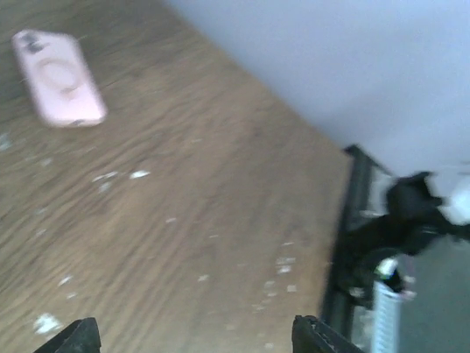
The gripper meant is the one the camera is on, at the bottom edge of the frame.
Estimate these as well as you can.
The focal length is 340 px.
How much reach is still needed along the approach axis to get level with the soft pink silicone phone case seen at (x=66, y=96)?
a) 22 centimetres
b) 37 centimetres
b
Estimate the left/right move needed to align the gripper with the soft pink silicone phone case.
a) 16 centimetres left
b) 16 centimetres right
a
